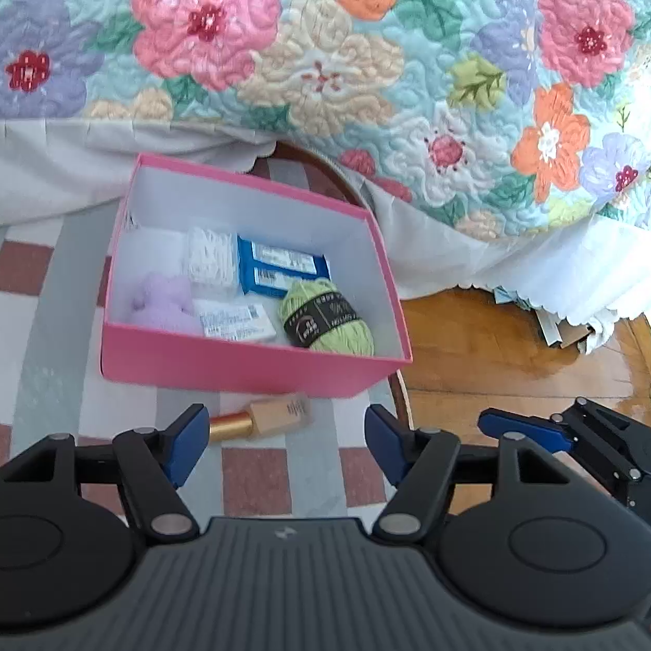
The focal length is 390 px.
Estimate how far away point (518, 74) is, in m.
0.281
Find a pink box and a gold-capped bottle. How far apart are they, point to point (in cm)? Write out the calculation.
Pink box: pixel (247, 372), depth ≈ 35.0 cm
Gold-capped bottle: pixel (264, 420), depth ≈ 36.1 cm
Gap across the image ≈ 4.9 cm
Depth gap = 36.1 - 35.0 = 1.1 cm
Straight-line distance = sqrt(gap across the image^2 + depth gap^2) = sqrt(4.9^2 + 1.1^2) = 5.0 cm
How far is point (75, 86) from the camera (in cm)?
30.9
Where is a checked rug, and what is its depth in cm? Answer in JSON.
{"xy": [19, 374], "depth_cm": 30.3}
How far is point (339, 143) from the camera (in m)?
0.420
